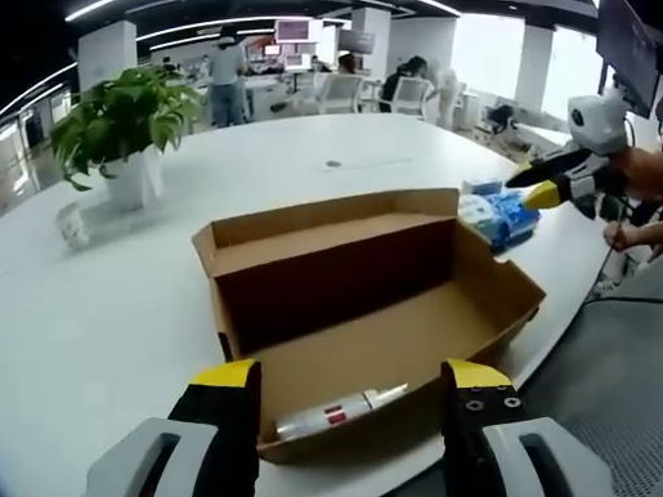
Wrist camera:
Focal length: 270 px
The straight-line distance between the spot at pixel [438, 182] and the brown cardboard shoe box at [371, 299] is 41.6 centimetres.
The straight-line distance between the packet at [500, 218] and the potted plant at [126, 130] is 67.7 centimetres.
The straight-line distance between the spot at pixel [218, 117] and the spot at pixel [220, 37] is 89.1 centimetres.
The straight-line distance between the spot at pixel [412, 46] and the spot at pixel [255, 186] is 677.1 centimetres.
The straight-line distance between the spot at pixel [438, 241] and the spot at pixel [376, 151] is 51.4 centimetres.
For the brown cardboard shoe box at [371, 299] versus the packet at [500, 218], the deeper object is the packet.
